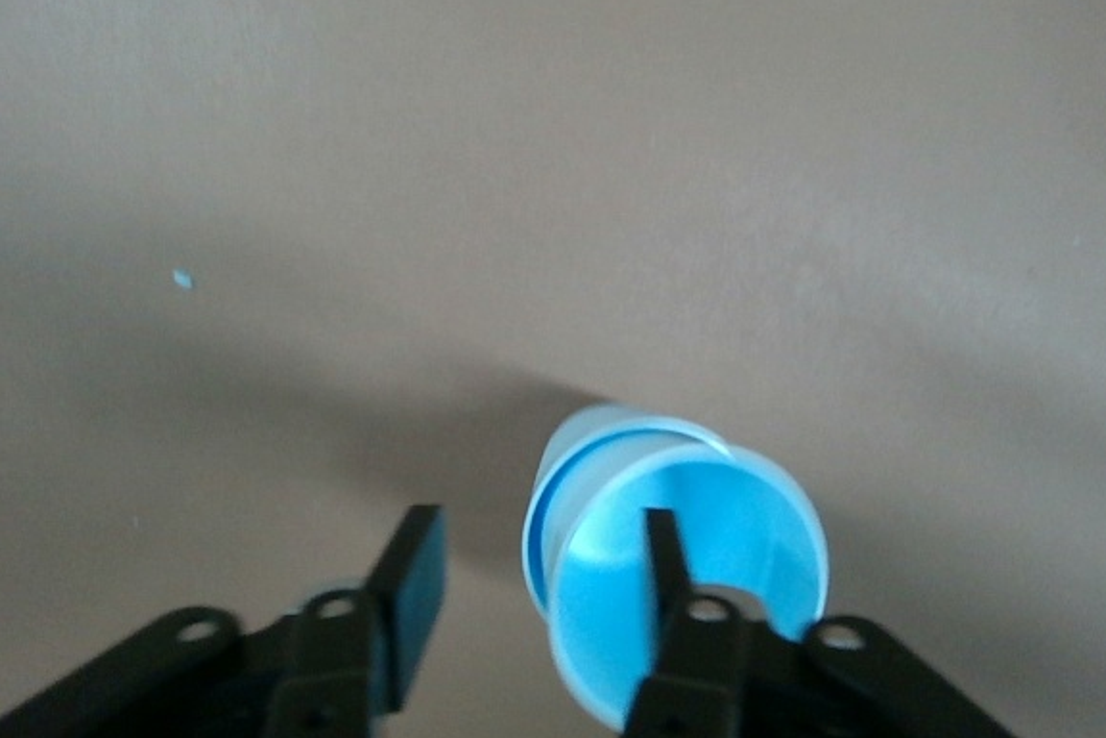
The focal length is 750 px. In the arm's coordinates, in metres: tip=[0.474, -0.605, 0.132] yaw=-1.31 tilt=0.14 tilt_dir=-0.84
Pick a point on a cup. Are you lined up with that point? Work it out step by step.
Cup: at (617, 462)
Going straight down, the gripper lands at: (521, 440)
Gap right in the image ≈ 0.025 m
Gap up in the image ≈ 0.012 m (measured parallel to the ground, though from here the point appears below the landing spot)
Image right, in the arm's axes = (cos(yaw), sin(yaw)) = (cos(-1.31), sin(-1.31)) = (0.258, -0.966)
Image up, in the arm's axes = (-sin(yaw), cos(yaw)) = (0.966, 0.258)
Move = gap right * image right + gap up * image up = 0.025 * (0.258, -0.966) + 0.012 * (0.966, 0.258) = (0.018, -0.021) m
Target = tip + move = (0.474, -0.605) + (0.018, -0.021) = (0.492, -0.626) m
Length of the move = sqrt(0.018^2 + (-0.021)^2) = 0.028 m
Lined up (within 0.02 m)? 0.028 >= 0.02, so no
